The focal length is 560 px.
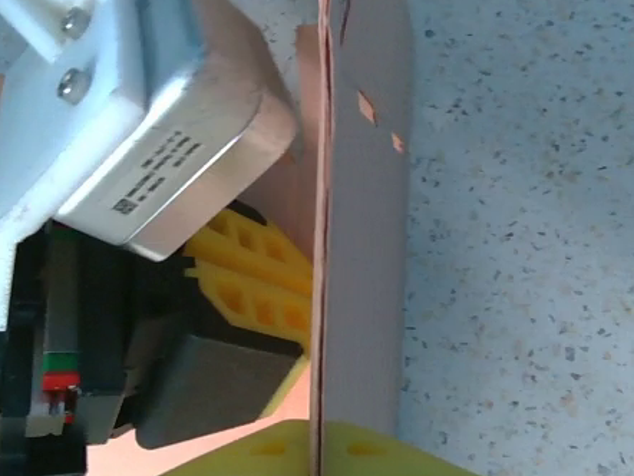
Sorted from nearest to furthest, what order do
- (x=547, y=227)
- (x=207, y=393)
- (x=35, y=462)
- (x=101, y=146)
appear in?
1. (x=101, y=146)
2. (x=35, y=462)
3. (x=207, y=393)
4. (x=547, y=227)

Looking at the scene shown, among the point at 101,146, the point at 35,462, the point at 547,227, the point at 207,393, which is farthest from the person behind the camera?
the point at 547,227

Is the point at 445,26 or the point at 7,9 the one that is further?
the point at 445,26

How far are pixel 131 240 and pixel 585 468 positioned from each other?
0.171 meters

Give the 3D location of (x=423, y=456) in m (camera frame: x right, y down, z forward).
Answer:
(0.014, 0.030, 0.076)

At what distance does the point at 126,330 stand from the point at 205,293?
2.2cm

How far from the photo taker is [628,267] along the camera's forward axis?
0.620 ft

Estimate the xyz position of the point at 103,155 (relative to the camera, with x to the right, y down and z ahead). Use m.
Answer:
(-0.033, -0.013, 0.087)

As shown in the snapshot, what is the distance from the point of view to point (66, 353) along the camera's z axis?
11.2 centimetres

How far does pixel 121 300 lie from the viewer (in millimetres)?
126

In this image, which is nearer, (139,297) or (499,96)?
(139,297)

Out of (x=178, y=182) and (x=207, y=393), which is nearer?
(x=178, y=182)

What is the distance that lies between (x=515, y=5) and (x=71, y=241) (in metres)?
0.166

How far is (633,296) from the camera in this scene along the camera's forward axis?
188 mm

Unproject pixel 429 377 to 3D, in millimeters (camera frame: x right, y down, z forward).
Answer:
(40, 49, 198)

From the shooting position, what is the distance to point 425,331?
0.199 meters

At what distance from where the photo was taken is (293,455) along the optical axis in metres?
0.077

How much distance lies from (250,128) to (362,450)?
0.177 feet

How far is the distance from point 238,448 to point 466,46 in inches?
6.59

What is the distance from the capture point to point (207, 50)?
0.085 meters

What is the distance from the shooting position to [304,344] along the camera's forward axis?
0.160 m

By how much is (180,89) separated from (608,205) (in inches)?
6.31

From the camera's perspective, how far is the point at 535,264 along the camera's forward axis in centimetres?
19.4
